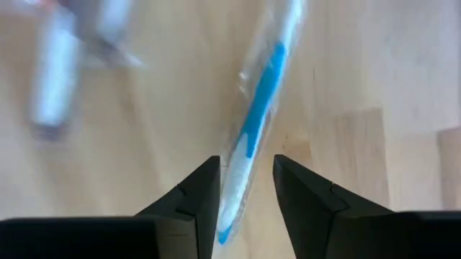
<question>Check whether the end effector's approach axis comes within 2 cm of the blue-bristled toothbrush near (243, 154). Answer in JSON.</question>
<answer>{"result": true}</answer>
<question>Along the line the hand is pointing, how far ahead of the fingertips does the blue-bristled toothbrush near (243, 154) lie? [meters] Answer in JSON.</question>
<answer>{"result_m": 0.026}</answer>
